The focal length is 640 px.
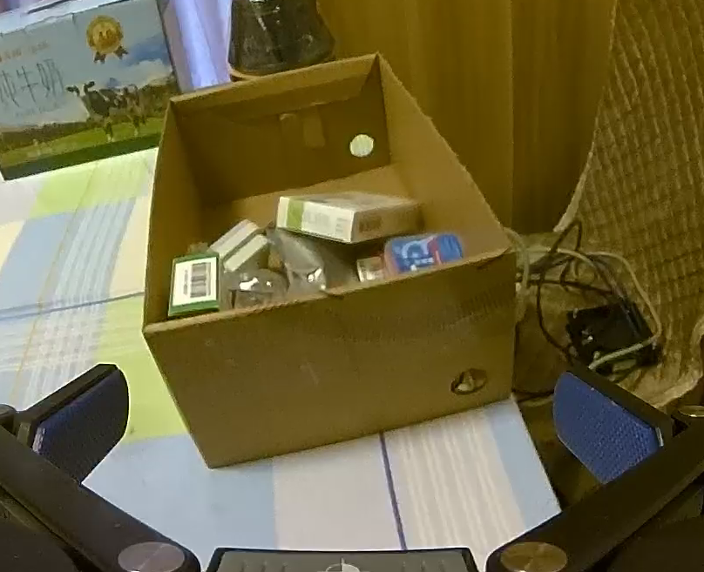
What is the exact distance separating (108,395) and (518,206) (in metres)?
1.145

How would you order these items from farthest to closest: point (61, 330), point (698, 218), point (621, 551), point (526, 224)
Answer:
point (526, 224), point (698, 218), point (61, 330), point (621, 551)

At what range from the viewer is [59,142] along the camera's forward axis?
0.772 metres

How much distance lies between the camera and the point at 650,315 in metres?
0.900

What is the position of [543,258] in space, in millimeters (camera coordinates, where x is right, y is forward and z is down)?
(302, 1004, -40)

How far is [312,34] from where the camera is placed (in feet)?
2.321

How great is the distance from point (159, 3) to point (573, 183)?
825mm

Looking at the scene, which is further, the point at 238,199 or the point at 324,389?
the point at 238,199

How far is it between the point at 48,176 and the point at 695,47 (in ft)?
2.824

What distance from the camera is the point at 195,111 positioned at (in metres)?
0.603

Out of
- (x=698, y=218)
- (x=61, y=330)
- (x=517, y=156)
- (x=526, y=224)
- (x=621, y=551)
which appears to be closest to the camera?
(x=621, y=551)

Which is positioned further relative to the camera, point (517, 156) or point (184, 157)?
point (517, 156)

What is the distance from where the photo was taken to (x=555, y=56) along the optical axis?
1.007 metres

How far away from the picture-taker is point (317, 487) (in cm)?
40.7

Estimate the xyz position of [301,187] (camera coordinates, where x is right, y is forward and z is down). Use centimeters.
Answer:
(-5.3, 68.1, -10.3)

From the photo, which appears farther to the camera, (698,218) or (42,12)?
(698,218)

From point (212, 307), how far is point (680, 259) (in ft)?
2.279

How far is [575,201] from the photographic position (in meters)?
1.086

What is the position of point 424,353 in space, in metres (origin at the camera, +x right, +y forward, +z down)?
(0.043, 0.387, 0.041)

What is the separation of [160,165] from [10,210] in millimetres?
366

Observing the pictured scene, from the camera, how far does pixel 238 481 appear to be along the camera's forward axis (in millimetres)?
417

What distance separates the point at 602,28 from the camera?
0.989 metres

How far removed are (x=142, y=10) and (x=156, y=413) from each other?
47.6 cm
